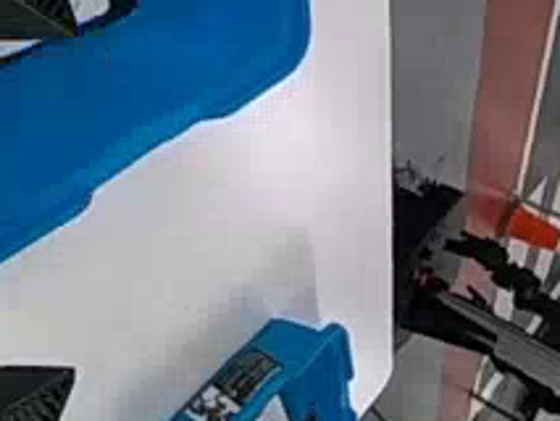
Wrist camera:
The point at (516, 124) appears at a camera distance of 3.37 metres.
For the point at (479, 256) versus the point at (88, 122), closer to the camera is the point at (88, 122).
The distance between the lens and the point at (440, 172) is 2.78 metres.
